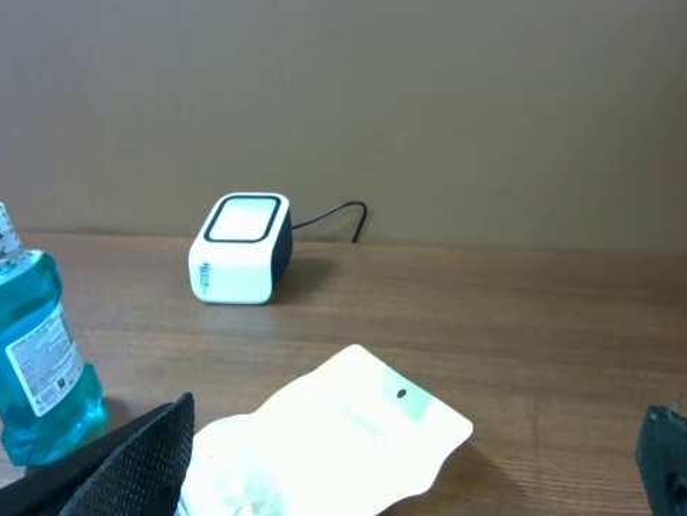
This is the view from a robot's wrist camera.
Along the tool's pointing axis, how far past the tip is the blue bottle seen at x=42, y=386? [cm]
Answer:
15.9
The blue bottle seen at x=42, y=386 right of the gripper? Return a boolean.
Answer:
false
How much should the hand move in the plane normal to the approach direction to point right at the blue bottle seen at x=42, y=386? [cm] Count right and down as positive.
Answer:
[-23.9, 12.6]
